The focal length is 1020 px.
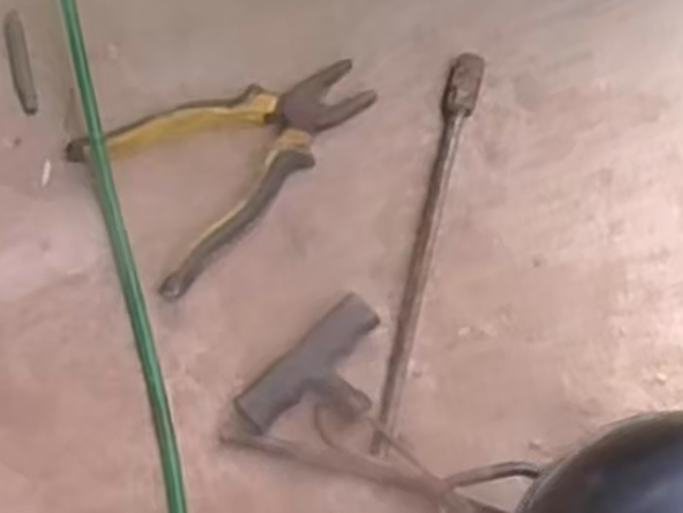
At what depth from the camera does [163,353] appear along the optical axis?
1.998 feet

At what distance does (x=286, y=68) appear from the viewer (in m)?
0.692

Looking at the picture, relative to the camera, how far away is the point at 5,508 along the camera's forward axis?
0.566 m

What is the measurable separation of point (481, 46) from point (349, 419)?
0.275 m

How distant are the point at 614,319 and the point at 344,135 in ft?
0.686

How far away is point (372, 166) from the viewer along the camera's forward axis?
0.660 meters

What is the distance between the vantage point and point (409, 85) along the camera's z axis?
2.202 feet

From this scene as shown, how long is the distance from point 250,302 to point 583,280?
0.209m

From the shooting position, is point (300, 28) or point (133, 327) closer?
point (133, 327)

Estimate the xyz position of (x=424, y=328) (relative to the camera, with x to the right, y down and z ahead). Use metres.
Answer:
(0.051, 0.044, 0.624)

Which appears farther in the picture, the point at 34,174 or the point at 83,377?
the point at 34,174

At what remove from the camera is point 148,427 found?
59.4 cm

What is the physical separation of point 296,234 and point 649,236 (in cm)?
22.7

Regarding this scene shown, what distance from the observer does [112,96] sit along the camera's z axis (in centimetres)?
68.6

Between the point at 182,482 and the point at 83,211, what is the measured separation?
0.600ft

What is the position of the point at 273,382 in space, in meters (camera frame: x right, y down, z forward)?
(-0.039, 0.073, 0.597)

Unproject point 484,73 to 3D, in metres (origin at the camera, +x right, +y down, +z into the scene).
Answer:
(0.097, -0.124, 0.684)

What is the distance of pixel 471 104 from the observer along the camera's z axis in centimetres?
67.7

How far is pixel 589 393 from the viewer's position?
0.604 meters

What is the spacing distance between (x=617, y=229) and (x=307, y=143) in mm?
208

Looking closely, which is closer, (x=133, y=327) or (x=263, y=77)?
(x=133, y=327)
